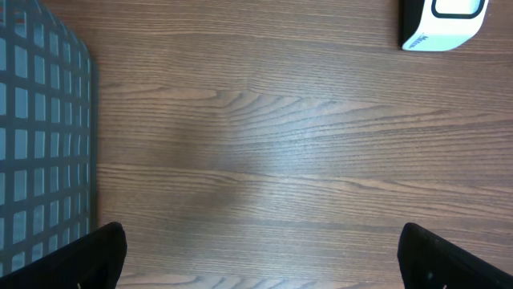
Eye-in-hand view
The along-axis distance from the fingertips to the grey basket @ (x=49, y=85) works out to 0.194m.
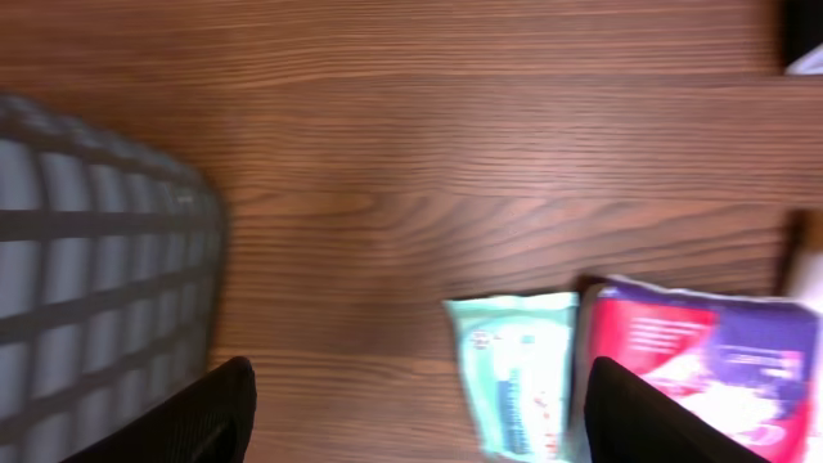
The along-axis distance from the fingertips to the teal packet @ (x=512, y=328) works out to 0.157m.
